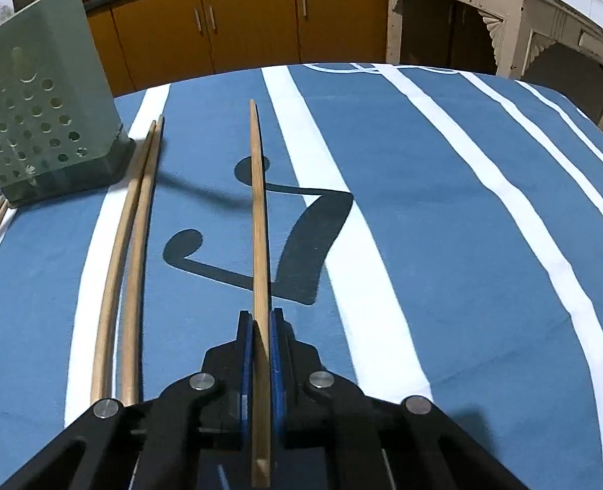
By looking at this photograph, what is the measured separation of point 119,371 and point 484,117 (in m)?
0.356

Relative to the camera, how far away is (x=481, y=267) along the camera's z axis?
0.490ft

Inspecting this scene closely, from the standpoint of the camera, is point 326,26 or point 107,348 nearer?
point 107,348

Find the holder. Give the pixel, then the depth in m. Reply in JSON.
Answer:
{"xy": [29, 116], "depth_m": 0.132}

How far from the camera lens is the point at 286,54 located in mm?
1199

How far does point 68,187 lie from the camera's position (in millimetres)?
186

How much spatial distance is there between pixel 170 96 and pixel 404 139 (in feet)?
0.765

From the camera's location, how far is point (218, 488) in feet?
0.288

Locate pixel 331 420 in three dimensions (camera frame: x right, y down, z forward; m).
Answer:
(0.008, 0.042, 0.067)

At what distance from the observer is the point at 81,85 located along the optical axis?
13.9 cm

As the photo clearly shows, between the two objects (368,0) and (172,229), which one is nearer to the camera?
(172,229)

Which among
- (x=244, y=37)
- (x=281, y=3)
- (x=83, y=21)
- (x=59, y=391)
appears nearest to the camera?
(x=59, y=391)

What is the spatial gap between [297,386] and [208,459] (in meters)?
0.057

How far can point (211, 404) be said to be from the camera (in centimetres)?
7.1

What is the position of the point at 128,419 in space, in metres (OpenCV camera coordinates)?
(-0.042, 0.045, 0.061)

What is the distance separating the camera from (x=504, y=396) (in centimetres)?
10.7

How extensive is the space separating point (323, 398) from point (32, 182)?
0.829ft

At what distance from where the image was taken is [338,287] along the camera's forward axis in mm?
144
